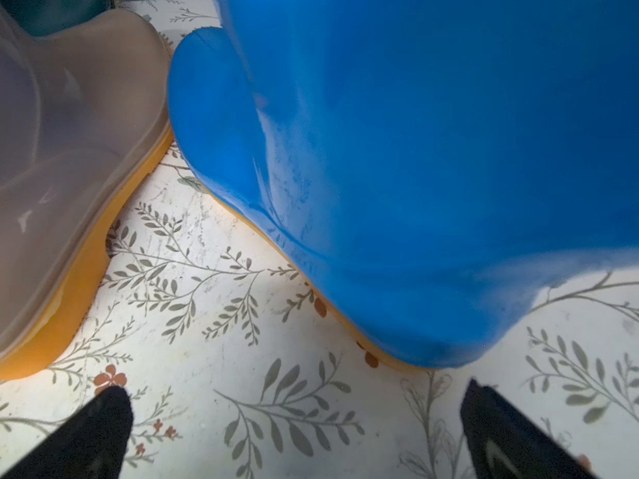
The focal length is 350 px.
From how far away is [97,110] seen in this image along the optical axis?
0.186 meters

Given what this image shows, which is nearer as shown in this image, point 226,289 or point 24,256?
point 24,256

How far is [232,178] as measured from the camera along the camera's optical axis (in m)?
0.173

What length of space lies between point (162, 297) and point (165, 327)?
16mm

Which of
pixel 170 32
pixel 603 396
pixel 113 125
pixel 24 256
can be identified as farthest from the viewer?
pixel 170 32

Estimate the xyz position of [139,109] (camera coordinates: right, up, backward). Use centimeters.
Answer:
(-11.7, 7.9, -21.4)

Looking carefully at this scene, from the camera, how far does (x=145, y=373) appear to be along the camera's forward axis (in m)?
0.169

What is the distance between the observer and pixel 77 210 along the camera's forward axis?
17.0 centimetres

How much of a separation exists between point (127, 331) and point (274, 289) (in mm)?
78

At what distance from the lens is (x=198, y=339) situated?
177 millimetres

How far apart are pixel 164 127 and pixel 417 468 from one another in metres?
0.231

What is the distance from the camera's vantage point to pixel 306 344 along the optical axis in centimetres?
17.7

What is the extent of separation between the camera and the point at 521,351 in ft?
0.584

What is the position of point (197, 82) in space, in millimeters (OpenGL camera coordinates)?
(-74, 89, -199)

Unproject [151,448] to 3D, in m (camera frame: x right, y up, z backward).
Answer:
(-0.074, -0.084, -0.155)

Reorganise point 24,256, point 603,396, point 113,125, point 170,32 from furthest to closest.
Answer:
point 170,32, point 113,125, point 603,396, point 24,256

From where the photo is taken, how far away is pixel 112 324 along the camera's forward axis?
0.590 feet

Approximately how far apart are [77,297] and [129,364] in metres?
0.042

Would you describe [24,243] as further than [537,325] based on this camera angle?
No

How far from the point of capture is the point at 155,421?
0.524 feet

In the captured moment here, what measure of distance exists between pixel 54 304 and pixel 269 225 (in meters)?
0.109

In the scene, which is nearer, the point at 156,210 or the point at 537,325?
the point at 537,325

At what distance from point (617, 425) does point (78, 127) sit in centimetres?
28.7
